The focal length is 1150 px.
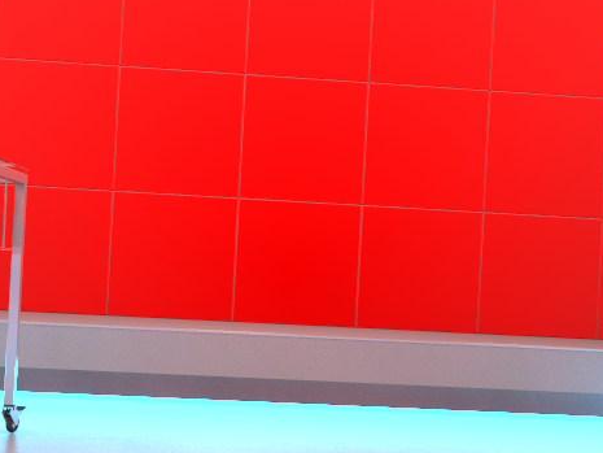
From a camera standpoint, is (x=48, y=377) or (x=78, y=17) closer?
(x=48, y=377)

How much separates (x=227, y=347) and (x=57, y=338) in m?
0.56

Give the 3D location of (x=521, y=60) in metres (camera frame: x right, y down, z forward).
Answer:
(0.91, -0.68, 4.71)

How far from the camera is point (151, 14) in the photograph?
185 inches

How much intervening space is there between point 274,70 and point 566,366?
172 cm

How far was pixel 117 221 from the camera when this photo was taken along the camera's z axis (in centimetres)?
467

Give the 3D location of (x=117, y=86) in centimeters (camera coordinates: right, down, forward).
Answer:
(-73, -56, 470)

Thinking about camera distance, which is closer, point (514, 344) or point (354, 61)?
point (514, 344)

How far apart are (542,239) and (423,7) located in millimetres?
1069

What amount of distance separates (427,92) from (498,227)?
62cm

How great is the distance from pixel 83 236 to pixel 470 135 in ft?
5.29

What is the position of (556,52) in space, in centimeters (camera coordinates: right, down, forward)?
(105, -72, 471)

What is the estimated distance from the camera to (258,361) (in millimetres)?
3856

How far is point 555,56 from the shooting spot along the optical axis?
186 inches

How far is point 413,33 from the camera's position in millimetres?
4714

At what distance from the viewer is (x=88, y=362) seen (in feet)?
12.6

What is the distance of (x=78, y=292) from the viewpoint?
466 centimetres

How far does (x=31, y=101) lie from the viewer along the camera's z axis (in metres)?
4.69

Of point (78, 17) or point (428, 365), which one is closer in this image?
point (428, 365)

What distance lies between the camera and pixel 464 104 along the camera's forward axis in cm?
470

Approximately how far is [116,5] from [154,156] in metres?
0.62
